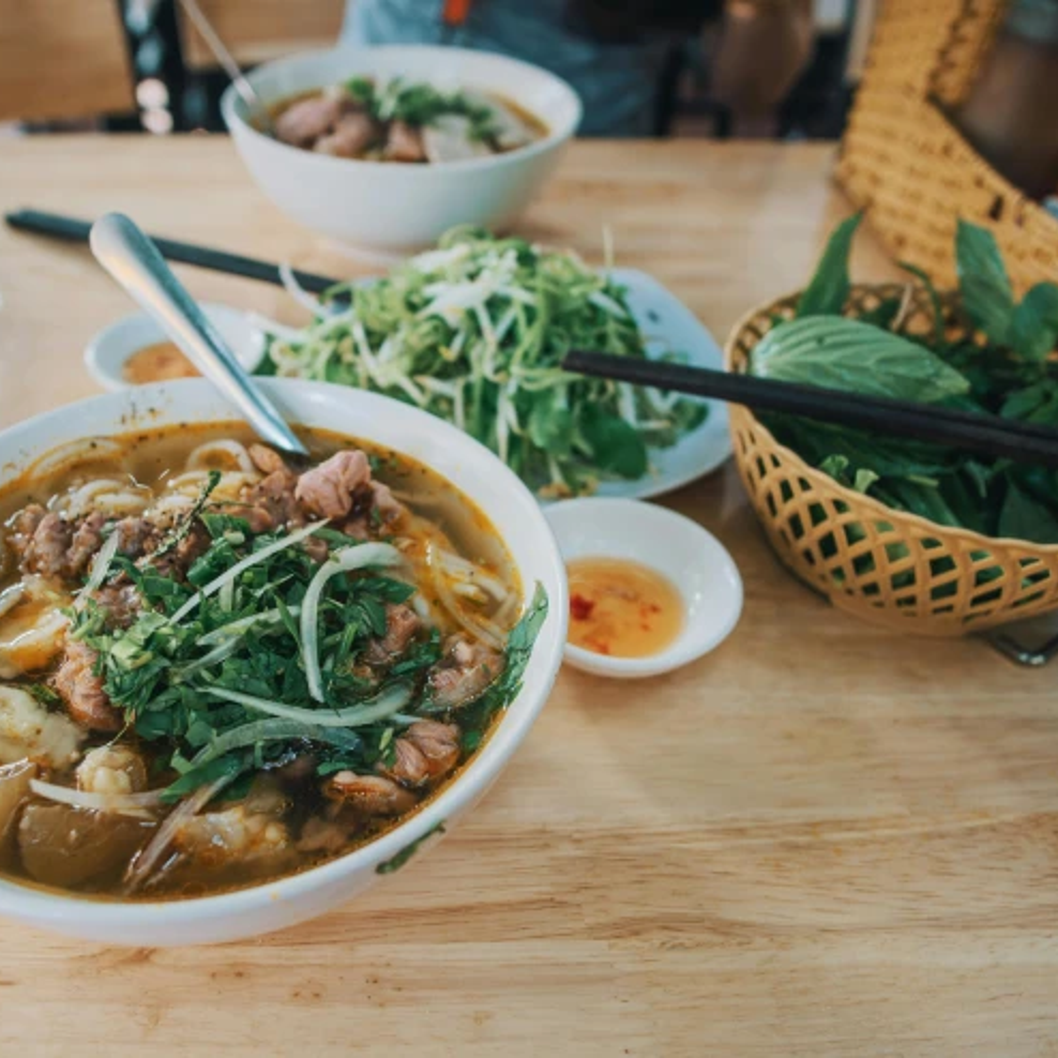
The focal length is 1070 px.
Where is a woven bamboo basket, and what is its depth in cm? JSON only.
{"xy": [930, 551], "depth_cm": 31.8}
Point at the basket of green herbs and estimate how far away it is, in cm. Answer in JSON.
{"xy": [945, 495], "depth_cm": 35.7}
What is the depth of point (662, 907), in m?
0.29
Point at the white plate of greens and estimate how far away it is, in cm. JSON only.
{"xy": [512, 354], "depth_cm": 42.2}
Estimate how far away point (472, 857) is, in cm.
30.0
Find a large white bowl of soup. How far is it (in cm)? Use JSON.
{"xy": [183, 662], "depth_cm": 27.3}
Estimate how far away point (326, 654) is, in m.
0.28
